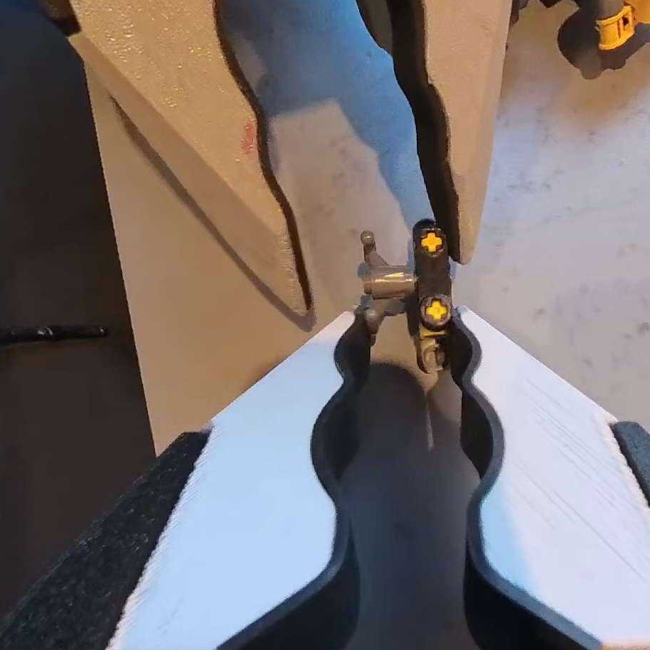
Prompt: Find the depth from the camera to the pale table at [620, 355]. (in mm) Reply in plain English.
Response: In camera coordinates, the pale table at [620, 355] has a depth of 145 millimeters.

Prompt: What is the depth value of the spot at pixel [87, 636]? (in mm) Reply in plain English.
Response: The image puts the spot at pixel [87, 636] at a depth of 66 millimeters.

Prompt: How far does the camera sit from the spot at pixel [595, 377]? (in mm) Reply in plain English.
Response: The z-distance from the camera to the spot at pixel [595, 377] is 144 millimeters.

